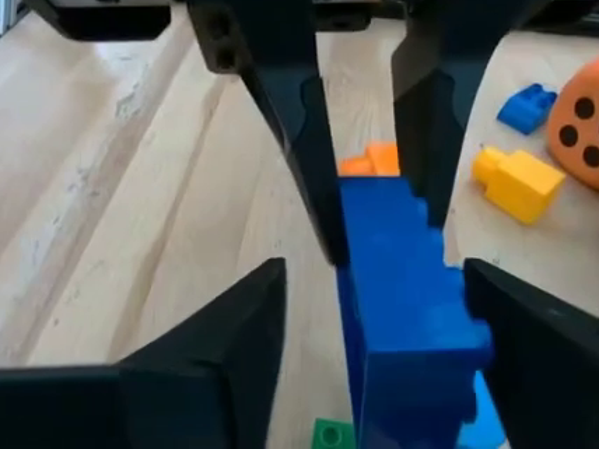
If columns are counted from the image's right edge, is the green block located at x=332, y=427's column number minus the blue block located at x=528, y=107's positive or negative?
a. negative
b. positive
b.
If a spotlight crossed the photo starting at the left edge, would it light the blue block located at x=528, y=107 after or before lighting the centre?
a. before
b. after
b.
